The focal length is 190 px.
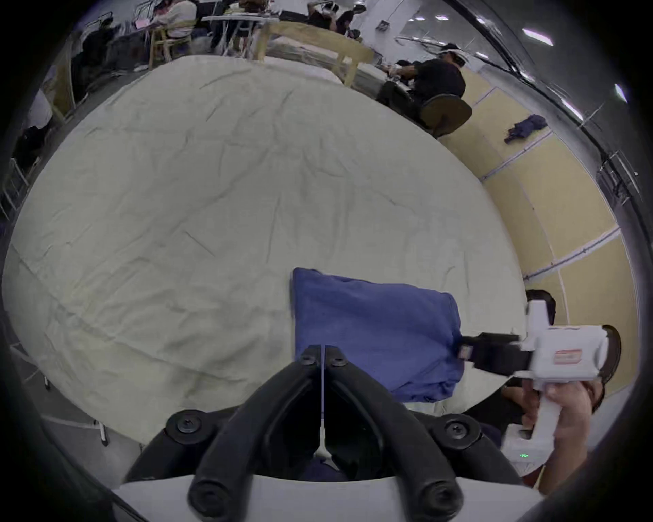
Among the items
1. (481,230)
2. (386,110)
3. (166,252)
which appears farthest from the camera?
(386,110)

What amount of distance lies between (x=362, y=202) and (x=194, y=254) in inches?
10.85

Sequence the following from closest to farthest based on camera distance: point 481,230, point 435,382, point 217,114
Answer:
1. point 435,382
2. point 217,114
3. point 481,230

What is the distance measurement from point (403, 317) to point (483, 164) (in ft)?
6.820

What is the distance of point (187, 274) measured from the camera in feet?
0.591

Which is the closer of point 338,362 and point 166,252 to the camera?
point 338,362

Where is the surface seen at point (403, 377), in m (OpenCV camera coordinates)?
(0.096, 0.144, 0.202)

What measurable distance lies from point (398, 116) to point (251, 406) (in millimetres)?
1062

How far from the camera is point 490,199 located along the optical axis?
0.947 meters

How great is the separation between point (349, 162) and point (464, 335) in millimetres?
442

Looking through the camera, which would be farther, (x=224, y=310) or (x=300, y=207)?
(x=300, y=207)

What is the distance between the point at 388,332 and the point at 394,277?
10.2 cm

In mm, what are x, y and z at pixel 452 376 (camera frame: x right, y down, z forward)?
(194, 177, 224)

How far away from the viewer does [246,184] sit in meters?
0.251

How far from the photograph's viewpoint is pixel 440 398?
22.1cm

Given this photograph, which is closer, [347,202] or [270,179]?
[270,179]

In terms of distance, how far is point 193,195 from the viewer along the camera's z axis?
0.211m

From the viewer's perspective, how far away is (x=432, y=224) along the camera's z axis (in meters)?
0.410

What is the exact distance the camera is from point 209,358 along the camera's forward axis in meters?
0.160

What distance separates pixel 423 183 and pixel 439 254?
23.5 centimetres

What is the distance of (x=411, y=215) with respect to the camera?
15.07 inches

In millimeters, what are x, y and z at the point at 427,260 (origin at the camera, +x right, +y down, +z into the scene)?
(199, -4, 352)

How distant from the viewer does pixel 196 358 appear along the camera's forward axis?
15.4 cm
